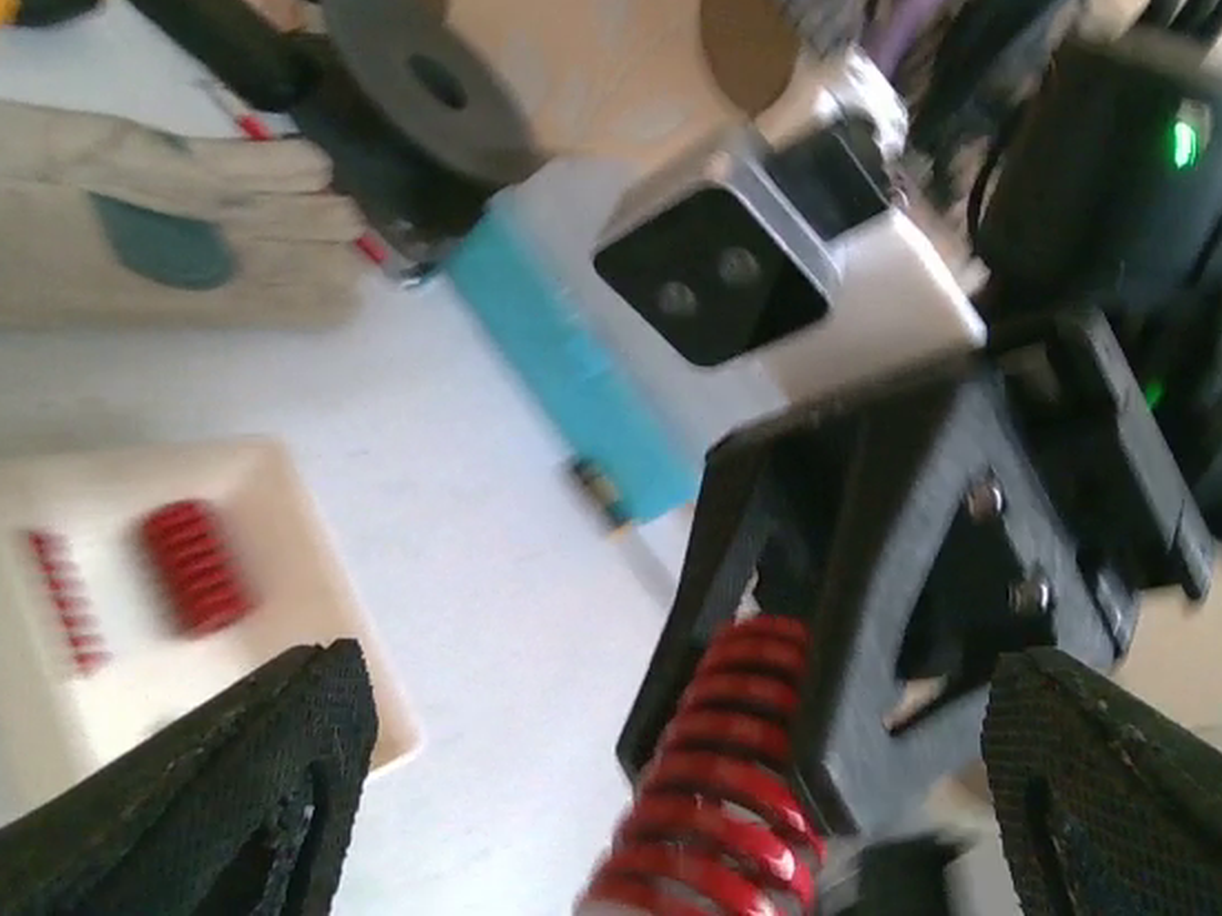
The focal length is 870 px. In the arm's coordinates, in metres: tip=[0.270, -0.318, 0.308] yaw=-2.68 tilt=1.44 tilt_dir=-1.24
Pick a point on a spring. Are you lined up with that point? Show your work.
Spring: pixel (715, 839)
Spot straight below the gripper: below the picture
Offset right in the picture ≈ 0.021 m
Offset up in the picture ≈ -0.003 m
Picture right, in the arm's axes = (cos(yaw), sin(yaw)) = (cos(-2.68), sin(-2.68)) = (-0.895, -0.445)
Picture up, in the arm's axes = (-sin(yaw), cos(yaw)) = (0.445, -0.895)
Move = offset right × picture right + offset up × picture up = 0.021 × (-0.895, -0.445) + (-0.003) × (0.445, -0.895) = (-0.020, -0.007) m
Target = tip + move = (0.270, -0.318) + (-0.020, -0.007) = (0.250, -0.325) m
Length of the move = √((-0.020)² + (-0.007)²) = 0.021 m
Lined up (within 0.02 m)? 0.021 ≥ 0.02, so no
